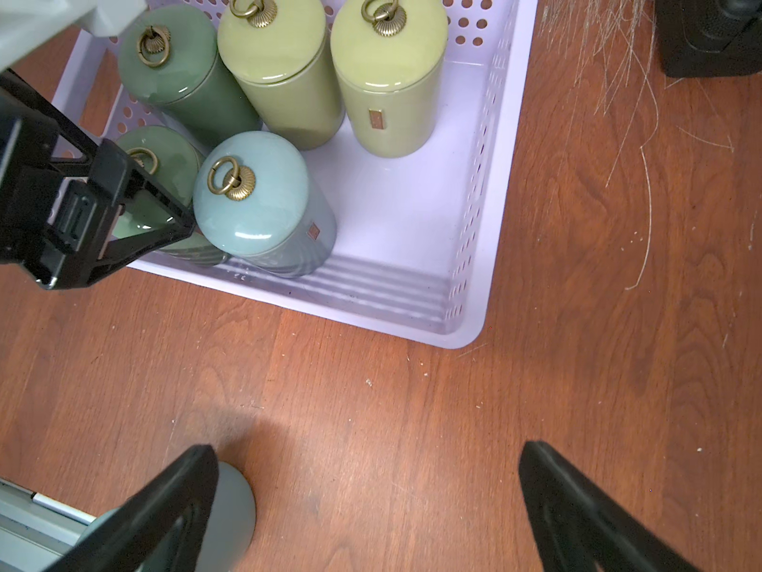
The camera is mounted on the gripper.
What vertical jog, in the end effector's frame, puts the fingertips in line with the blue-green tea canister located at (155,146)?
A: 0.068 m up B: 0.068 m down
A

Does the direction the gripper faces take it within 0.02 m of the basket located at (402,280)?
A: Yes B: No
B

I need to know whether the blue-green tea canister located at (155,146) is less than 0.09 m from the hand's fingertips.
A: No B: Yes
A

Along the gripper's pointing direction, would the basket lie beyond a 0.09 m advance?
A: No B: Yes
B

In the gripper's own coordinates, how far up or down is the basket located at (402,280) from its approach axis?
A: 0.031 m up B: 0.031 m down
B

